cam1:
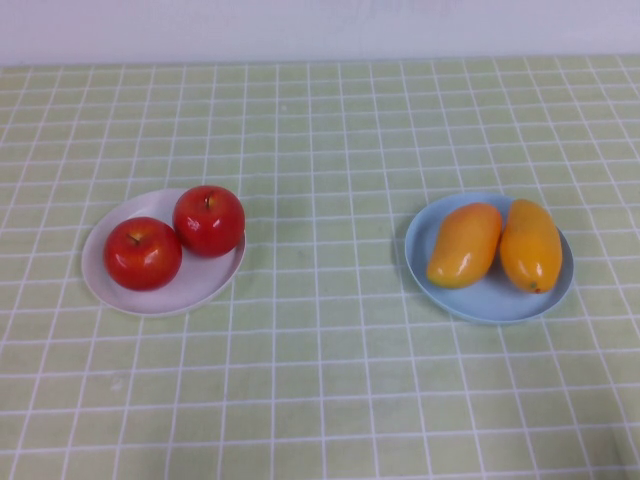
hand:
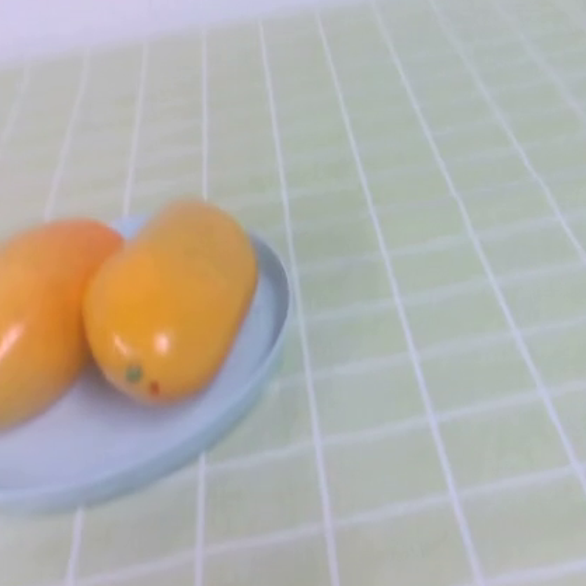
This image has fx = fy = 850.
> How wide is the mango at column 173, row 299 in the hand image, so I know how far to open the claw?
I'd say 6.3 centimetres.
